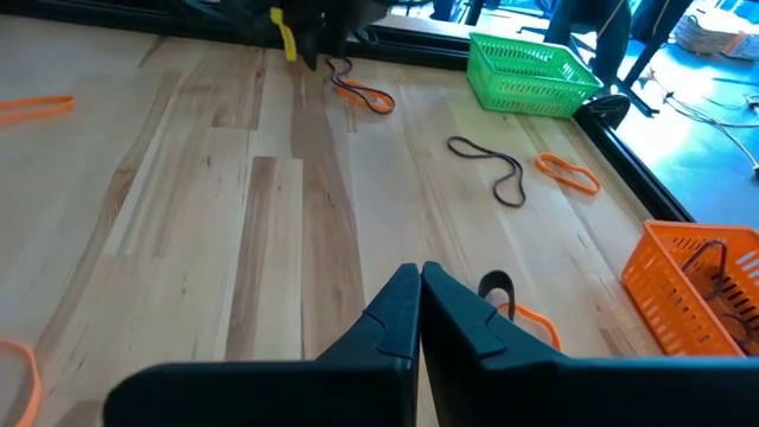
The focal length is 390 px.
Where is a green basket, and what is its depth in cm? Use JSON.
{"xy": [530, 78], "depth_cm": 45.3}
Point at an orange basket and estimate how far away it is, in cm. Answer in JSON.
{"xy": [700, 326], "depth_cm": 25.5}
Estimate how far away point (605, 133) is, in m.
0.477
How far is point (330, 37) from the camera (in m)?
0.427
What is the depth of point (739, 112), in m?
2.971
